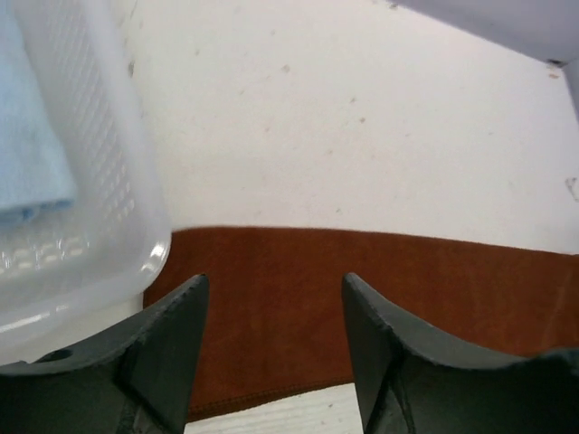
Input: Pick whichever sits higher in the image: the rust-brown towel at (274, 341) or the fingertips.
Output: The fingertips.
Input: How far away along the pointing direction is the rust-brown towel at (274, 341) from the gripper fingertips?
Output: 1.6 inches.
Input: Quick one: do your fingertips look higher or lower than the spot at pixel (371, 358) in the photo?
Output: Higher.
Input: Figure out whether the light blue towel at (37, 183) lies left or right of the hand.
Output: Left.
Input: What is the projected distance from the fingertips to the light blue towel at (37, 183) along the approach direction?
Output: 3.0 inches.
